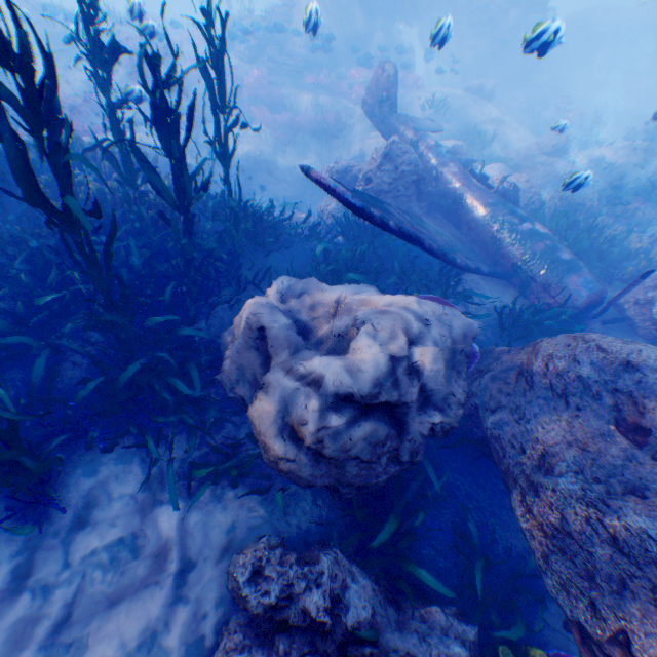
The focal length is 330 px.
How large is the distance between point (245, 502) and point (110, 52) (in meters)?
6.31

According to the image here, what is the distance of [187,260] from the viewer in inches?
214

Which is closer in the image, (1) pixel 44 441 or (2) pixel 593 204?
(1) pixel 44 441

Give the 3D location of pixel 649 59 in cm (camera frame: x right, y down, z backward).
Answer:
(3174, -2666, -3250)

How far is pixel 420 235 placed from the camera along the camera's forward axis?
6.86m

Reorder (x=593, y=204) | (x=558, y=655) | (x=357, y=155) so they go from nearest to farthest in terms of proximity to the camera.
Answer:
(x=558, y=655)
(x=593, y=204)
(x=357, y=155)

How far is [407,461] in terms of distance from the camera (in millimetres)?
3682

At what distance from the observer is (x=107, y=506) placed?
4109 mm

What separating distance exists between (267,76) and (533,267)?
18.0 meters

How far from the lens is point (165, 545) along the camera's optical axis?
4.02 meters

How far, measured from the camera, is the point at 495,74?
79.9ft

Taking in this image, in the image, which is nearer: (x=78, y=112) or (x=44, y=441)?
(x=44, y=441)

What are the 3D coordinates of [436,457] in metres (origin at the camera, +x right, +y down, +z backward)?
(1.53, 1.82, -4.64)

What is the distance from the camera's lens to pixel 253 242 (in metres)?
7.28

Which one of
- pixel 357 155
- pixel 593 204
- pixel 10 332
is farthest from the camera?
pixel 357 155

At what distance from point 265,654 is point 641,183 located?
23.0m

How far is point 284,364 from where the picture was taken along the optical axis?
362 centimetres

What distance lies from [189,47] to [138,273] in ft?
83.8

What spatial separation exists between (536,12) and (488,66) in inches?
151

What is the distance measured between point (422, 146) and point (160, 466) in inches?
436

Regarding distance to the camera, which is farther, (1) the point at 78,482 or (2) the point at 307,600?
(1) the point at 78,482

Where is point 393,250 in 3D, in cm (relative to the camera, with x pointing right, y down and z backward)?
(170, -202, -858)

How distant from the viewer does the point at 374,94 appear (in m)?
12.1
